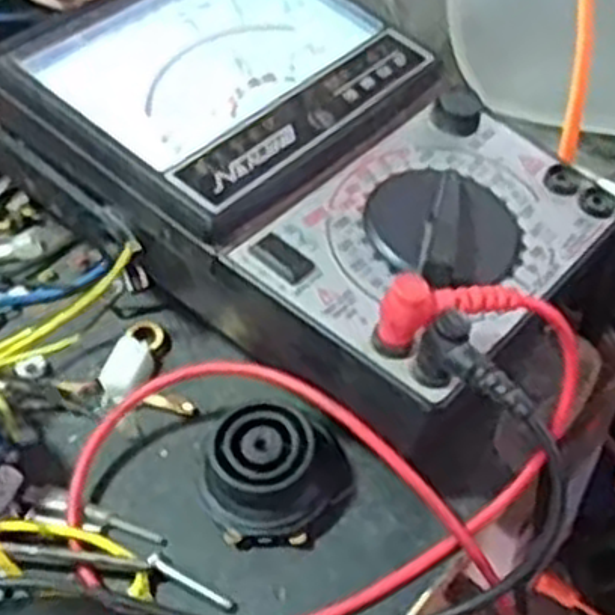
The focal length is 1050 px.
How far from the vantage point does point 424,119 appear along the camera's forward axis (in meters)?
0.327

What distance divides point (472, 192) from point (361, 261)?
0.047 metres

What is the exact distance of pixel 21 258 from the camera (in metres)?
0.357

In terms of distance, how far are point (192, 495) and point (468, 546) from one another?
8.0 centimetres

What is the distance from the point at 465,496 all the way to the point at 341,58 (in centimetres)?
14.4

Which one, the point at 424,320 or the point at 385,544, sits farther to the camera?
the point at 385,544

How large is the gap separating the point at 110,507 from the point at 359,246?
0.102 metres

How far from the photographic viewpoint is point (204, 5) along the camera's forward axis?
1.123 ft

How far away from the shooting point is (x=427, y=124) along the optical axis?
326 millimetres

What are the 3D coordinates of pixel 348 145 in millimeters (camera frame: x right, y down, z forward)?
(13, -48, 313)

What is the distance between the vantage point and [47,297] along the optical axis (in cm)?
34.8

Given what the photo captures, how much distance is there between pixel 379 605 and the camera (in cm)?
28.1

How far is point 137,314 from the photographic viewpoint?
0.342m

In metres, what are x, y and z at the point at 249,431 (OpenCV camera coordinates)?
(-0.016, 0.034, 0.290)

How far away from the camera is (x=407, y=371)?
26.8 cm

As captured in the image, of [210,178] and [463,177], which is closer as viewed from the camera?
[210,178]

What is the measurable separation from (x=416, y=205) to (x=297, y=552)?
10.4 centimetres

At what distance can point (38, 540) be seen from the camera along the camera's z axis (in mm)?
292

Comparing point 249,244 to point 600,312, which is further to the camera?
point 600,312

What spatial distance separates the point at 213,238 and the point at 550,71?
0.127m

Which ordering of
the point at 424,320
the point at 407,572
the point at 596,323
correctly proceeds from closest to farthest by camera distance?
1. the point at 424,320
2. the point at 407,572
3. the point at 596,323

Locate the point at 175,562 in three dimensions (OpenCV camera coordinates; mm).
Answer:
(-36, 70, 292)

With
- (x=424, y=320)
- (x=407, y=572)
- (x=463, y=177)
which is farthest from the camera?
(x=463, y=177)
